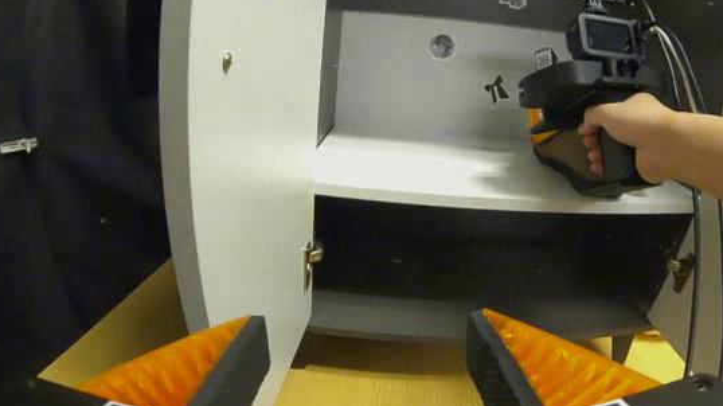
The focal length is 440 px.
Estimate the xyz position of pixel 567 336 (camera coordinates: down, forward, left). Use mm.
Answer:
(202, 472, -250)

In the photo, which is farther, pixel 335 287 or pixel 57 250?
pixel 57 250

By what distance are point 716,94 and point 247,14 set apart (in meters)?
0.521

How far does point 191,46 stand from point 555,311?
548mm

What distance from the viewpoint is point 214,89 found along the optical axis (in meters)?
0.183

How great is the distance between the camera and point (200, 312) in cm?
20.3

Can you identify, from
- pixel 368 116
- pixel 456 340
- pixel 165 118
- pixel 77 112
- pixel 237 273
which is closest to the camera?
pixel 165 118

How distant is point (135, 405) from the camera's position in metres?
0.092

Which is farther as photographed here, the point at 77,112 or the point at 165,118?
the point at 77,112

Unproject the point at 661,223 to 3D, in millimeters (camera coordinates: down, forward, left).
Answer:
(55, 479, -399)

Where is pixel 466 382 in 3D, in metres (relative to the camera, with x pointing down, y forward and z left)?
(0.296, 0.551, -0.143)

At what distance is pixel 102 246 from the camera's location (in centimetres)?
96.5

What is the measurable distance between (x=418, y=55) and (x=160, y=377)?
63.4cm

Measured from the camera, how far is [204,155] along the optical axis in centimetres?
18.6

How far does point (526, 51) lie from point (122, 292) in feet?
3.754

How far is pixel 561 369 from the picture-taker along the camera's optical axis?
106mm

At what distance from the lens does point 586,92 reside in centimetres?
35.4

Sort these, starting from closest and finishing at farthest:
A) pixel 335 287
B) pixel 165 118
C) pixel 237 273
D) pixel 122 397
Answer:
pixel 122 397 < pixel 165 118 < pixel 237 273 < pixel 335 287

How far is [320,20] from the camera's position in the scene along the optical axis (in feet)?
1.169

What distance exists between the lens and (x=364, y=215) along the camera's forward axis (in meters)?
0.721

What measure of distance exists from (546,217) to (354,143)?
0.367 meters

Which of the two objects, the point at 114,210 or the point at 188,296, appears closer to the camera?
the point at 188,296

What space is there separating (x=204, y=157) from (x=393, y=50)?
52.7 cm
